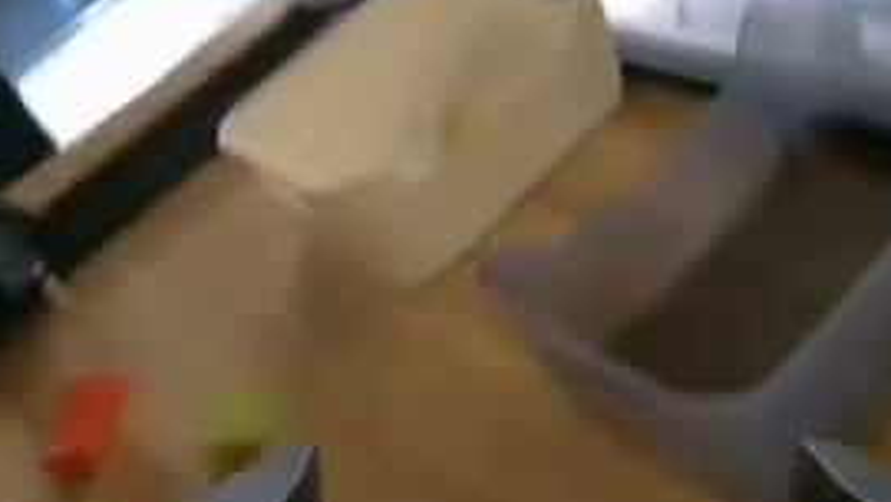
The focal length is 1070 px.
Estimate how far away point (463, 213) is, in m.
0.550
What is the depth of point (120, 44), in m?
3.265
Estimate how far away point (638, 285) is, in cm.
47.4
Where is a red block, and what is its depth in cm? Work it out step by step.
Pixel: (90, 401)
Edge pixels: (66, 480), (97, 376)
Size in the image = sqrt((97 - 66)^2 + (480 - 376)^2) = 109 px
Physical size: about 6.2 cm
Depth = focal length * physical size / size in the image = 1070 * 6.2 / 109 = 60.9 cm
